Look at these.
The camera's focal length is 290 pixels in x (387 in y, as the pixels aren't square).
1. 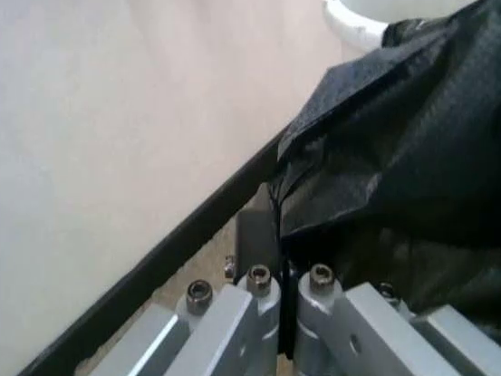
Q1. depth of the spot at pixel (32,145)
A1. 31.4 cm

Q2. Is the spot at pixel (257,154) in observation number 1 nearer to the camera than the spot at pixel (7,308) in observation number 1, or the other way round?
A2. the spot at pixel (7,308) in observation number 1

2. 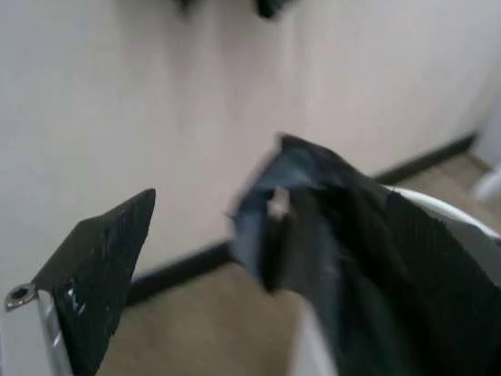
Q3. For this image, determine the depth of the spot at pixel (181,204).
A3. 48.0 cm

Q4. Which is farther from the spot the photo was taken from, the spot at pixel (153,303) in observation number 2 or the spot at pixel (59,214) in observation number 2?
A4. the spot at pixel (153,303) in observation number 2

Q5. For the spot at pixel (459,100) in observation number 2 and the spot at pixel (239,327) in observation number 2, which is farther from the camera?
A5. the spot at pixel (459,100) in observation number 2

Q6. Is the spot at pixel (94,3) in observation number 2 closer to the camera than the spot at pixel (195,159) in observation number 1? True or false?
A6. true

